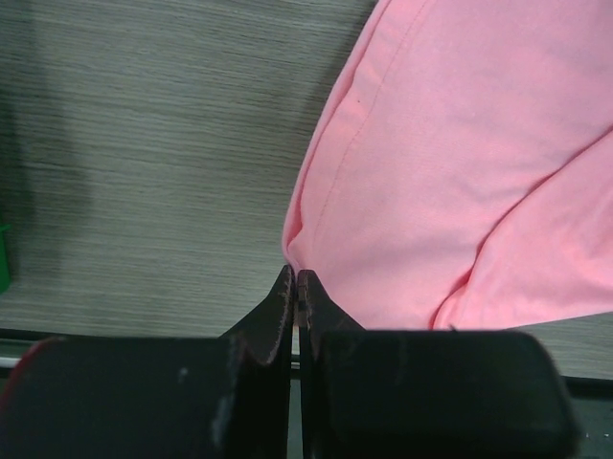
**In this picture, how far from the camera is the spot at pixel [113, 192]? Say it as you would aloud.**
twenty-four centimetres

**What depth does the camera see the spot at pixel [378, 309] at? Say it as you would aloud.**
twenty-seven centimetres

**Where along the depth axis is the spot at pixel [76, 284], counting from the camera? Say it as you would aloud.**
twenty-five centimetres

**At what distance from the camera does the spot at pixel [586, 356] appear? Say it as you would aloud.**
thirty centimetres

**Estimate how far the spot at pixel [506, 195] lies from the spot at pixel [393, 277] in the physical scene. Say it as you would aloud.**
ten centimetres

